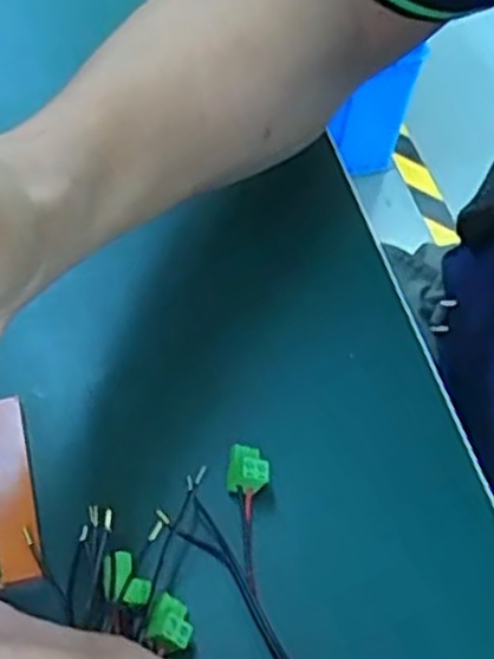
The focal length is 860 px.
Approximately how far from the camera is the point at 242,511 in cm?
33.1

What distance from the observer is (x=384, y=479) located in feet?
1.164

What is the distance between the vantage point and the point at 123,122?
0.274m

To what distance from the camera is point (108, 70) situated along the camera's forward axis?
0.286 metres

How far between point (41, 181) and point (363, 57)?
0.195 m

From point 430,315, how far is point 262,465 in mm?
237

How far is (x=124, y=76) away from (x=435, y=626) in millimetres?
219

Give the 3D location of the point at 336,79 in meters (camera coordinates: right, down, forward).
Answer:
(0.036, -0.104, 0.368)

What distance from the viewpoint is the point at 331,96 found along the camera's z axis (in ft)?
1.226

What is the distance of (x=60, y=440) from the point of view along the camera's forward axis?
1.152ft

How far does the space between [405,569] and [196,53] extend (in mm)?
203

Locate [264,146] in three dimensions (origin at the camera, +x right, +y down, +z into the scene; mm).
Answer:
(6, -71, 340)

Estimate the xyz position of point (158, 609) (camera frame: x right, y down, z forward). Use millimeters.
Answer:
(-31, 99, 297)

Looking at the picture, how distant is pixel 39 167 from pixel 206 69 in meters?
0.098

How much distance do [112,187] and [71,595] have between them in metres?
0.148

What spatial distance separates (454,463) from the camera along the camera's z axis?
0.359 meters

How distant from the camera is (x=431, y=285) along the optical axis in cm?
54.6

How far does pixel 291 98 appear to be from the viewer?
342 millimetres
